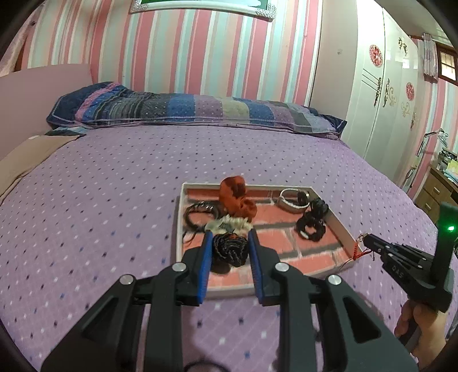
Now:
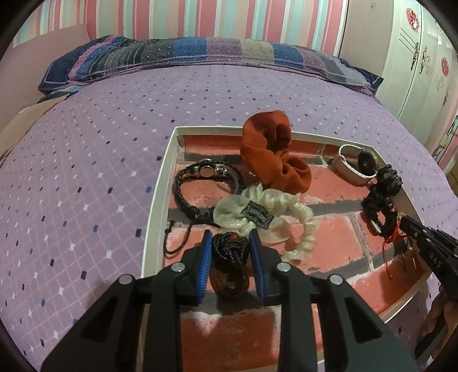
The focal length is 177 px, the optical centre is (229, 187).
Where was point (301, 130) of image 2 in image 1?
[259, 182]
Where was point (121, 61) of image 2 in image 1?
[124, 114]
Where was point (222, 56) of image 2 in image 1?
[207, 118]
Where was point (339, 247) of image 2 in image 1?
[275, 244]
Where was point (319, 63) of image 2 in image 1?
[288, 118]
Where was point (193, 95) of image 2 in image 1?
[188, 157]
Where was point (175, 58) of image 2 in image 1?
[169, 118]
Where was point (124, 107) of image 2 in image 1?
[137, 161]
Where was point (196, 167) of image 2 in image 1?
[196, 206]
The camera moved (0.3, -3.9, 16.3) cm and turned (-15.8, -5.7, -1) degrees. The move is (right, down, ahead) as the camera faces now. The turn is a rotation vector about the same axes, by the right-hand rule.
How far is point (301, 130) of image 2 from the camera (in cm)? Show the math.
Match in image 1: (259, 182)
Lens distortion: too large to triangulate
Estimated depth: about 28.6 cm
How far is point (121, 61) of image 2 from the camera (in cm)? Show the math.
Match in image 1: (124, 114)
Lens distortion: too large to triangulate
Estimated depth: about 58.0 cm
